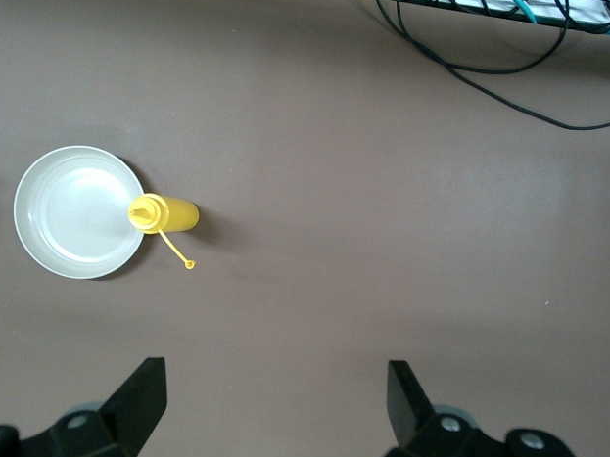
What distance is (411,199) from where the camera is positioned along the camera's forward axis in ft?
1.919

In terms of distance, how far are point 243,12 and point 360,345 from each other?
1.792 feet

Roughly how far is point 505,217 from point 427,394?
304 millimetres

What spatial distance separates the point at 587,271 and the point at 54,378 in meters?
0.858

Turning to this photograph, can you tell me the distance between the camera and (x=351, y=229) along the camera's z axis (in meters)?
0.585

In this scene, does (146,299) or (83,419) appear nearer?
(83,419)

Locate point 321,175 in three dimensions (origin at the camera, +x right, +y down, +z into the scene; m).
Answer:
(0.026, -0.081, 0.582)

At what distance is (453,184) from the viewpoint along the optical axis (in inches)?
23.02

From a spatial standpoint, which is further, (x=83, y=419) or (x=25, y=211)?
(x=25, y=211)

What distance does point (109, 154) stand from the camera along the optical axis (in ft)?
1.821

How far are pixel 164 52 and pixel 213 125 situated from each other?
0.444 feet

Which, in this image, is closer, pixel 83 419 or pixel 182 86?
pixel 83 419

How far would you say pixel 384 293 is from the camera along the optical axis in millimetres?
589

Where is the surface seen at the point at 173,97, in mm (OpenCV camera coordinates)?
(-201, -201, 579)

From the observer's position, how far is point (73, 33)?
57.7 centimetres

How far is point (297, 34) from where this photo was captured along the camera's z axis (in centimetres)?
57.8

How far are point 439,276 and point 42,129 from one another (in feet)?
2.150

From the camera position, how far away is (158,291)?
0.588 metres

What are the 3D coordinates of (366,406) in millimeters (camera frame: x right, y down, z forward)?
(97, 282, 594)

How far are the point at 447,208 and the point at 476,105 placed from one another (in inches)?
6.53

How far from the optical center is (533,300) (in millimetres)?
590
